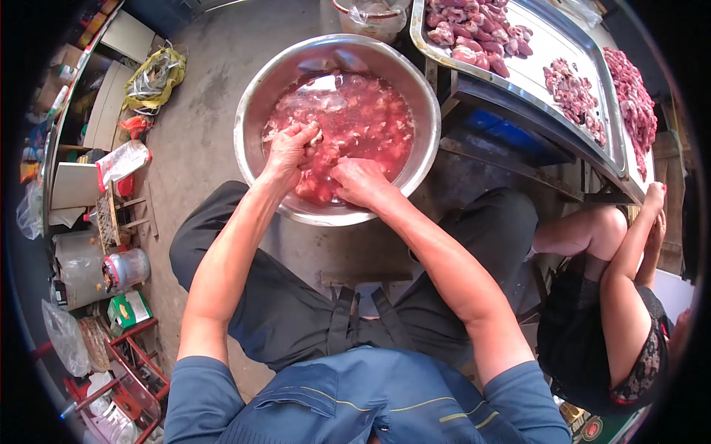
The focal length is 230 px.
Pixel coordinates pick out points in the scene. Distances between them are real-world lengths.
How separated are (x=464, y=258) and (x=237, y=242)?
1.002ft

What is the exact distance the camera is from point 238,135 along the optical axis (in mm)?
368

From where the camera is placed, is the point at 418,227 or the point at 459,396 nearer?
the point at 459,396

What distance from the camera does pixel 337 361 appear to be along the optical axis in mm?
274

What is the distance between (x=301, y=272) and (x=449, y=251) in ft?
1.831

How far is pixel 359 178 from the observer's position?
0.354m

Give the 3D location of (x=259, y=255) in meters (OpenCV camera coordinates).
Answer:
(-0.174, 0.052, 0.390)

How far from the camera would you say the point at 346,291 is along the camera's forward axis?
493 millimetres

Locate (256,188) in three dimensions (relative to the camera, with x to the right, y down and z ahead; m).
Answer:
(-0.140, -0.056, 0.301)

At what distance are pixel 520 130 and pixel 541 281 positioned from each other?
0.581 metres

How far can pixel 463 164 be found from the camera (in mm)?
693

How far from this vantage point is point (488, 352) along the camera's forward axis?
201 mm

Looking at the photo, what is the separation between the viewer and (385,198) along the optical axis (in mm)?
327

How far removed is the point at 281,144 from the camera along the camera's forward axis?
0.315 metres

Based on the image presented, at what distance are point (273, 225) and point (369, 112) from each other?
49.8cm

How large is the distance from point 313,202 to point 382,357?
30.7cm

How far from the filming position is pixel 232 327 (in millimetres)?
335

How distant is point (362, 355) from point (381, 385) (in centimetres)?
5.8

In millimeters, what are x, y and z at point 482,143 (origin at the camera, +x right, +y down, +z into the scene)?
(463, -304, 685)
